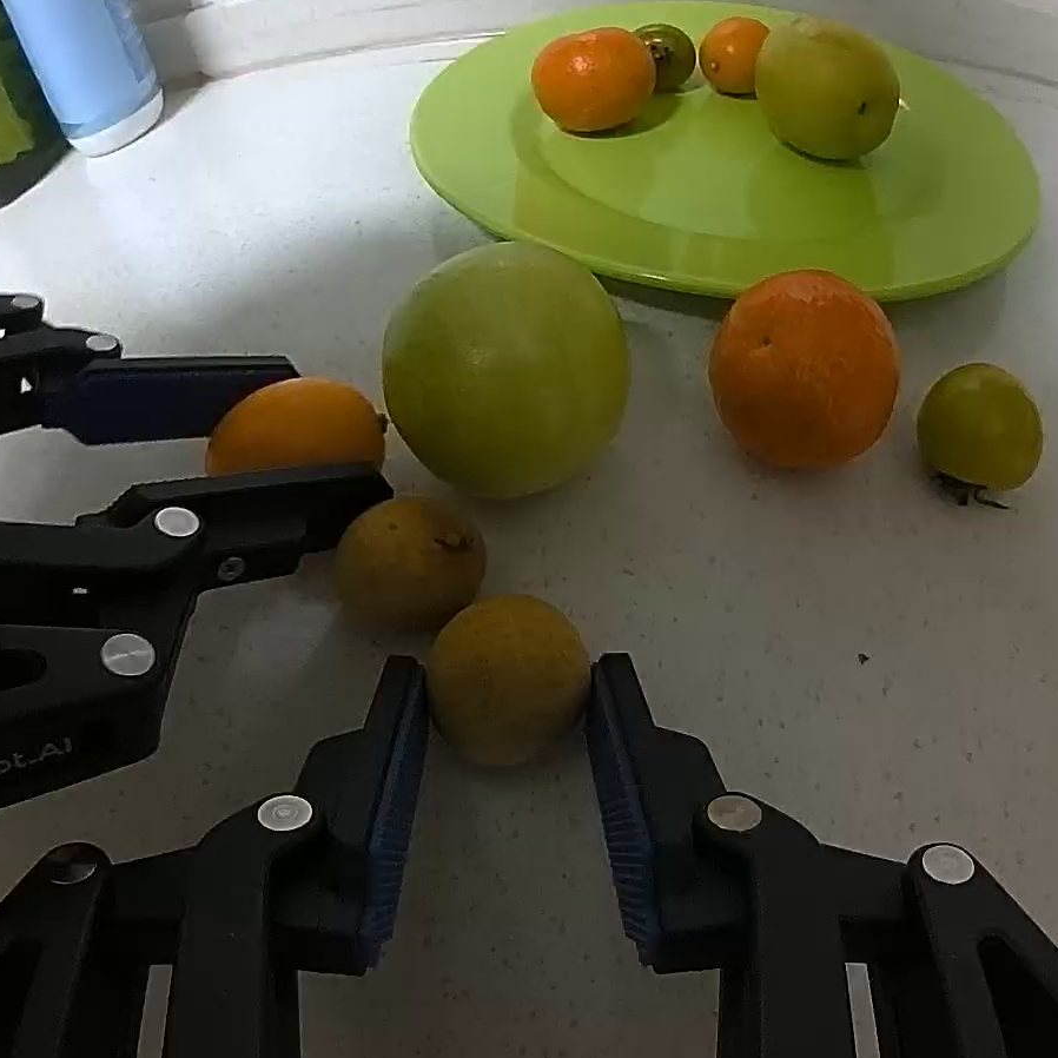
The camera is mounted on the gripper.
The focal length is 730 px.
Quick check: width of the large green apple at <506, 354>, in millimetres? No need to be exact.
approximately 47 mm
Estimate the camera's range to the green plate. Answer in millimetres. No need to be exact.
approximately 209 mm
Estimate the camera's range to the large green apple at <506, 354>. Answer in millimetres. No need to be exact.
approximately 127 mm
